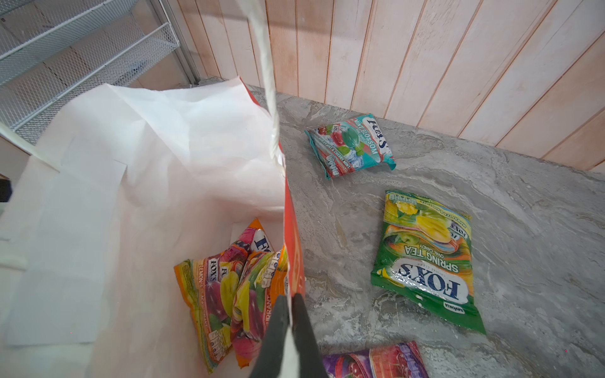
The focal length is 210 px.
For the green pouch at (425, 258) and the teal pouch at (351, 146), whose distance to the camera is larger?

The teal pouch

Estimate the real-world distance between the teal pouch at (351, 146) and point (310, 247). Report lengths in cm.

19.3 cm

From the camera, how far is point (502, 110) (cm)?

36.5 cm

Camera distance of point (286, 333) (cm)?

7.1 cm

